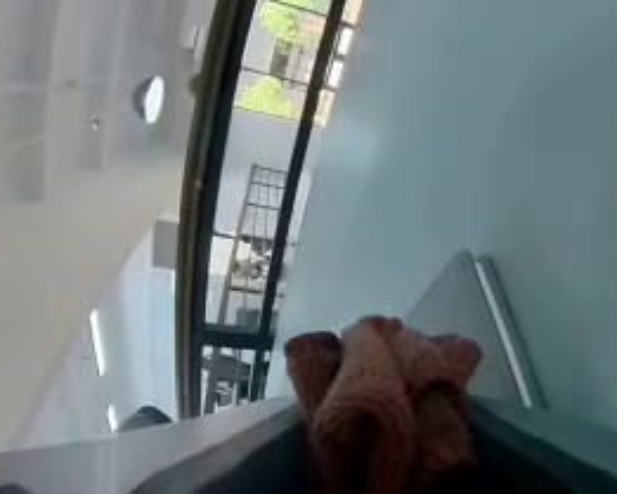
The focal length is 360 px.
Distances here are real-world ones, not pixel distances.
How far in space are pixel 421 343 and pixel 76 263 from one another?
437.4 centimetres

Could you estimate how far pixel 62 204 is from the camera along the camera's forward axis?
4.164 metres

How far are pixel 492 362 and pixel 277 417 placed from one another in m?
0.086

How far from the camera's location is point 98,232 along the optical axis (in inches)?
165.36

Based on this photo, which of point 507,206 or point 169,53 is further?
point 169,53

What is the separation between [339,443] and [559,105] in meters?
0.144

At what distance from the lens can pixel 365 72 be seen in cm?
45.1

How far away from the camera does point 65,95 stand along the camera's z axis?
3.991 m

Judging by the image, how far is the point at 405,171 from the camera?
0.859 feet

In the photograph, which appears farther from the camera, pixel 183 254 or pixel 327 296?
pixel 183 254

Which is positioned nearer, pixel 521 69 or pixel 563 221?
pixel 563 221

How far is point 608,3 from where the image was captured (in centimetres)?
8.7

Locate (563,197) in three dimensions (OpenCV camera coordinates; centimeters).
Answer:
(9.4, -1.8, 10.9)

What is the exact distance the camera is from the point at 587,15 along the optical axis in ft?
0.323

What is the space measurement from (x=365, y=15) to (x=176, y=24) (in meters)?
6.545

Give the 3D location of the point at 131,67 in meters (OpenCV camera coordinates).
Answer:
(-2.840, -2.687, 5.048)

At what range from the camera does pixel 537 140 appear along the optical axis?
0.125 meters

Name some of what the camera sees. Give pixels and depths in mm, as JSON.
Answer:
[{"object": "cloth", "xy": [365, 483], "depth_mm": 76}]
